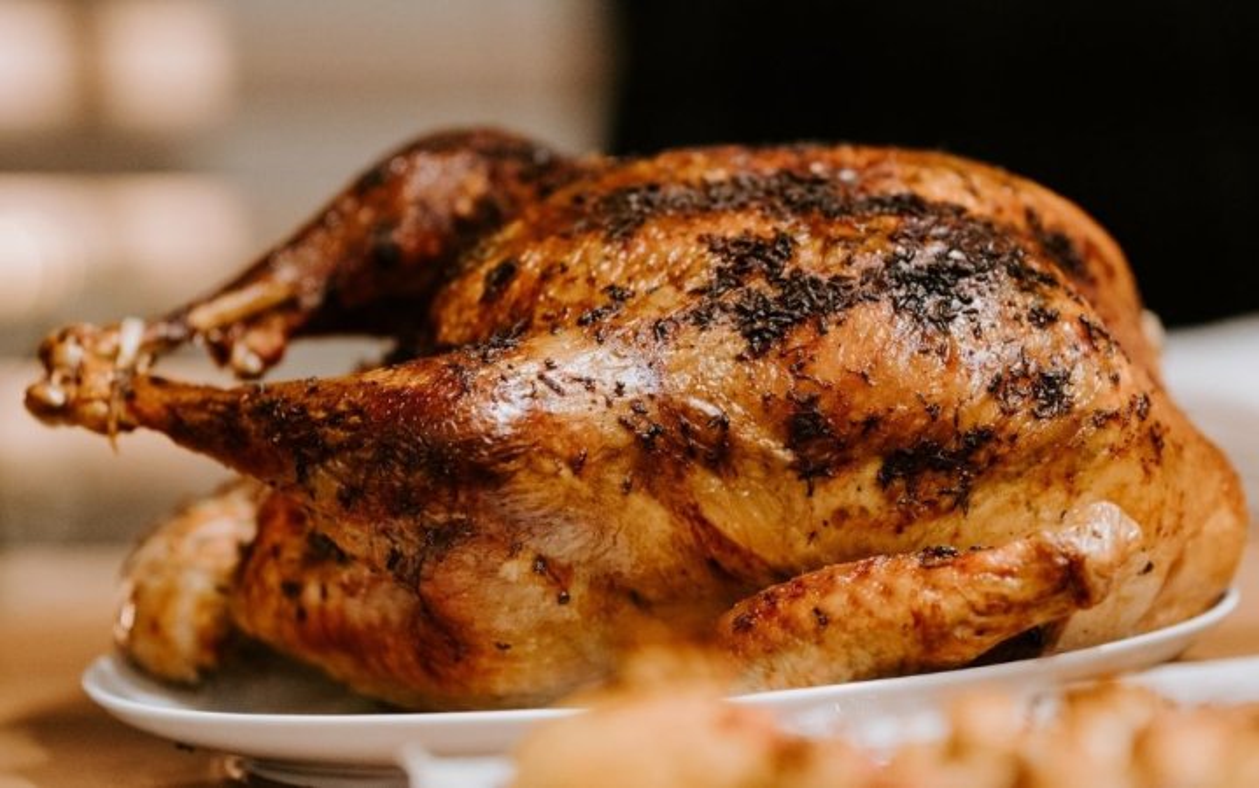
Depth-wise, the spot at (x=501, y=198) exceeds the roasted turkey at (x=666, y=429) by 194 millimetres.
Of the white ceramic plate at (x=372, y=741) and the spot at (x=449, y=331), the one in front from the camera's view is the white ceramic plate at (x=372, y=741).
Along the camera's viewing axis, the spot at (x=599, y=408) is 749 millimetres out.
The roasted turkey at (x=666, y=429) lies at a distance from the white ceramic plate at (x=372, y=741) of about 140 millimetres.
The z-distance from the camera to the spot at (x=1026, y=219) is 837 millimetres.
The vector from the spot at (x=599, y=408) to the spot at (x=501, y=198) has a length of 218 millimetres.
